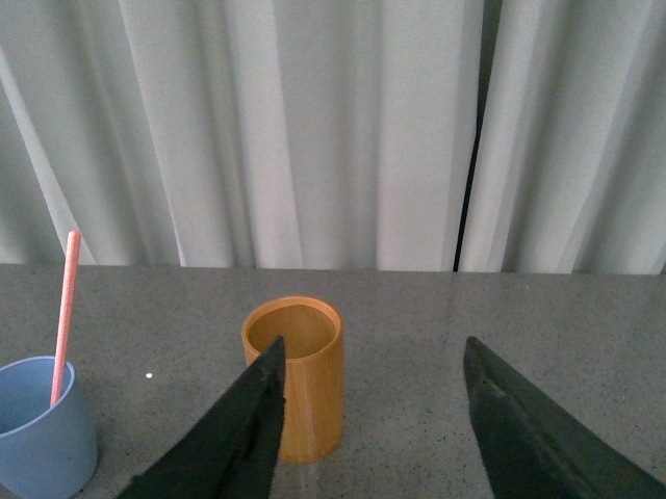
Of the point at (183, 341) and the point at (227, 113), the point at (227, 113) is higher.
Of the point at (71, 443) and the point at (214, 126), the point at (71, 443) is lower.
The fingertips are 10.8 inches off the work surface.
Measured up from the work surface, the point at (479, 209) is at 4.1 inches.
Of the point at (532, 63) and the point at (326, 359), the point at (326, 359) is lower.
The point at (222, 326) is 0.0 inches above the work surface.
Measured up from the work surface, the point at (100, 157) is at 7.0 inches.
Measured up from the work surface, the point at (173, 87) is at 10.8 inches.
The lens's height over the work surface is 13.5 inches.
